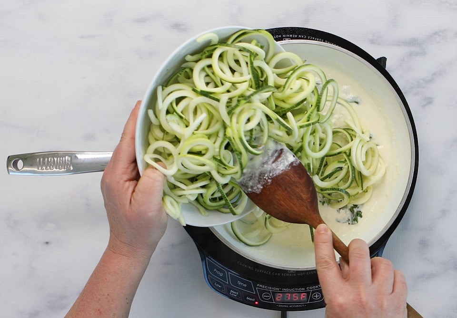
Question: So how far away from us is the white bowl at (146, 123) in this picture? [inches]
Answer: Its depth is about 28.0 inches.

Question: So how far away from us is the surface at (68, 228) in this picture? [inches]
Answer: Its depth is about 36.2 inches.

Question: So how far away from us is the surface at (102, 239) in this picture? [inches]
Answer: Its depth is about 36.0 inches.

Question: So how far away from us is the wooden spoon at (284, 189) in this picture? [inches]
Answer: Its depth is about 28.8 inches.

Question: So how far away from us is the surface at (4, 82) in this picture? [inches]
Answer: Its depth is about 36.9 inches.

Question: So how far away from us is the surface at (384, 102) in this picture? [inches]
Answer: Its depth is about 32.7 inches.

